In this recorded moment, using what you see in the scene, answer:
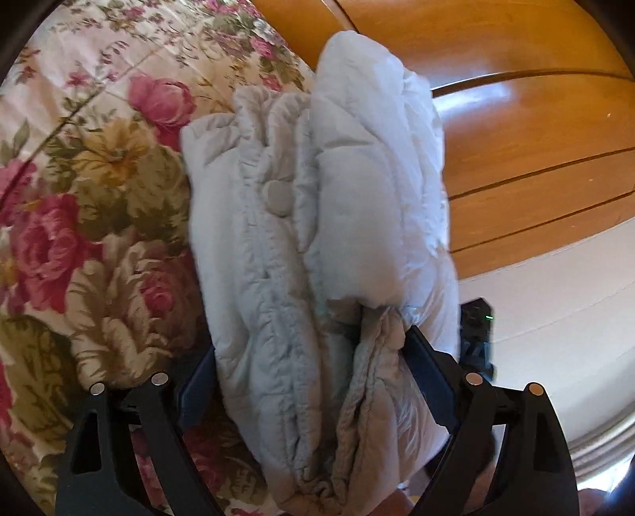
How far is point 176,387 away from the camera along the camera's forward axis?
0.066 metres

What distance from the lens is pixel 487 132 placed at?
0.480m

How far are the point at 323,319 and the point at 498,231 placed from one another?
1117mm

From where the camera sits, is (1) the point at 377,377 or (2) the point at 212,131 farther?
(2) the point at 212,131

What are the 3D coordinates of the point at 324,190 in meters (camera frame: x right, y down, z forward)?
(0.002, -0.029, 0.091)

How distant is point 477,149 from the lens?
1.764ft

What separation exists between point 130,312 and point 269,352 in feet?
0.196

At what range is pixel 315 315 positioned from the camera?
3.60 inches

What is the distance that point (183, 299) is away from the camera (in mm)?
101

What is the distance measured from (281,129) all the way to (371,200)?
0.062 metres

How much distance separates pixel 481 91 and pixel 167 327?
27.69 inches

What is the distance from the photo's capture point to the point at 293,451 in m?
0.079

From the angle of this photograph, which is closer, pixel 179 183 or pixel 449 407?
pixel 449 407

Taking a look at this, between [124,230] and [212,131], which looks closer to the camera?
[124,230]

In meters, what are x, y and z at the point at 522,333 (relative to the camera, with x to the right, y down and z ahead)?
(1.154, 0.386, 0.984)

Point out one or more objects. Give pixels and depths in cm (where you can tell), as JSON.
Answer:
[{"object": "round snap button", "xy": [278, 197], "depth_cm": 9.7}, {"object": "floral bedspread", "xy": [79, 199]}, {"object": "pale grey quilted jacket", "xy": [357, 222], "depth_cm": 8.4}]

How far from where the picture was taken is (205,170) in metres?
0.111

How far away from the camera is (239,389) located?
0.088 meters
